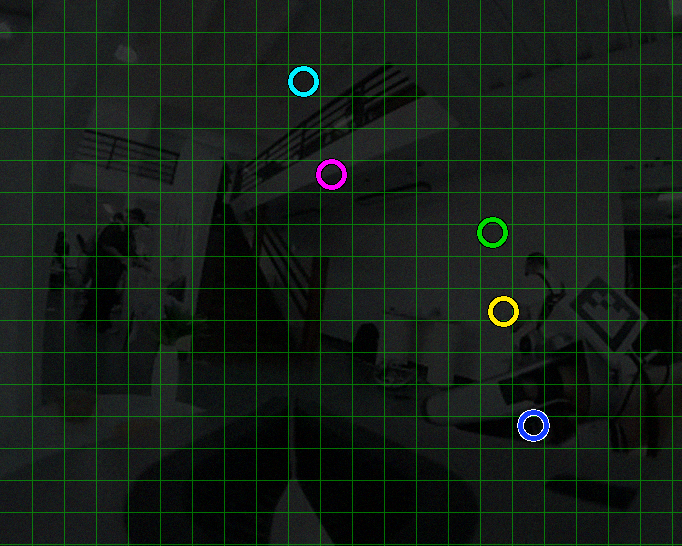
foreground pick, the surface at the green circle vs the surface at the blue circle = surface at the blue circle
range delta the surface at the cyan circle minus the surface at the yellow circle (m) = 2.15
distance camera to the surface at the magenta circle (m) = 3.33
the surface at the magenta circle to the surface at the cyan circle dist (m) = 3.15
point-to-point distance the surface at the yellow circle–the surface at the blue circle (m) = 3.03
